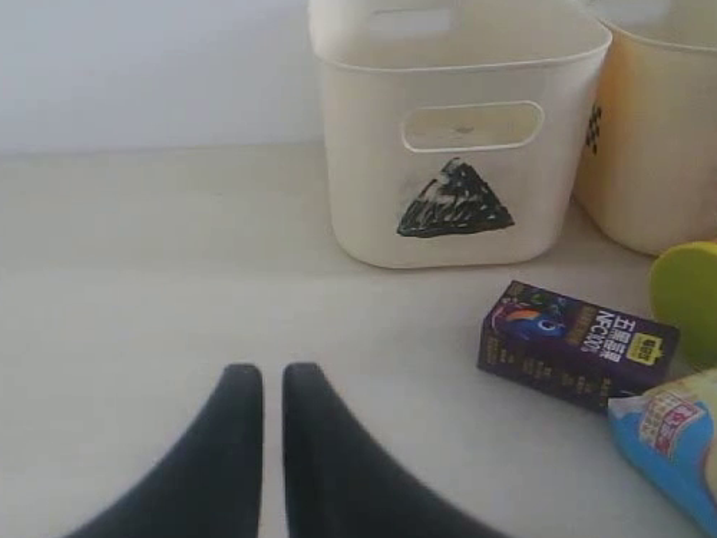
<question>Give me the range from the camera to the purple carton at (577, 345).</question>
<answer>360 millimeters.</answer>
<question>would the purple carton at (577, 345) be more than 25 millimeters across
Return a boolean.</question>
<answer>True</answer>
